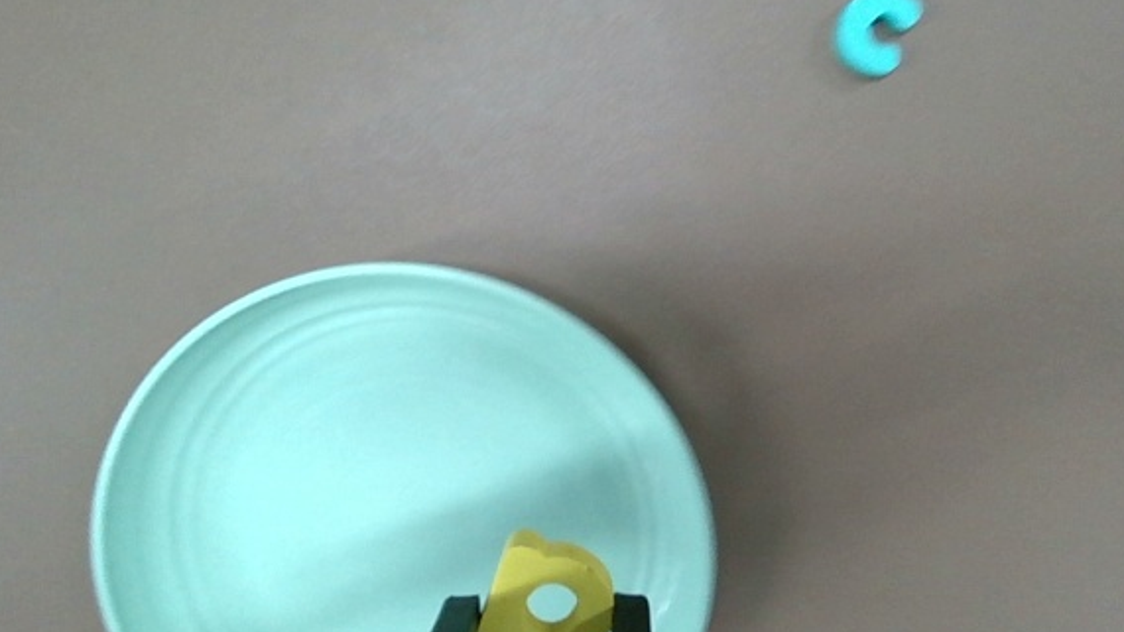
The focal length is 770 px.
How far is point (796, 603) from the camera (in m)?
0.275
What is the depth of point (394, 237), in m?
0.248
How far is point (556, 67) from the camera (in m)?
0.238
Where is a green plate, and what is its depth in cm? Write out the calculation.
Pixel: (323, 465)
Endpoints: (93, 532), (686, 441)
Size in the image = √((686 − 93)² + (532 − 441)²) = 600 px
Actual size ≈ 18.9 cm
Depth = focal length × actual size ÷ size in the image = 770 × 18.9 ÷ 600 = 24.3 cm
